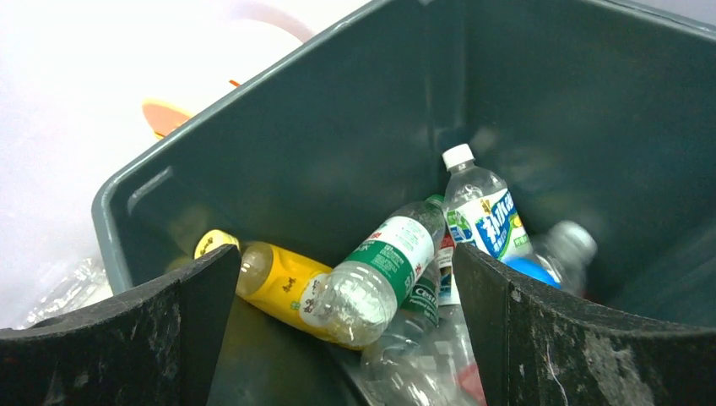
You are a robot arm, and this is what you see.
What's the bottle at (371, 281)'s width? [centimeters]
5.9
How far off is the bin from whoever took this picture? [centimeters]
26.1
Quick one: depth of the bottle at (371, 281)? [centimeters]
29.1
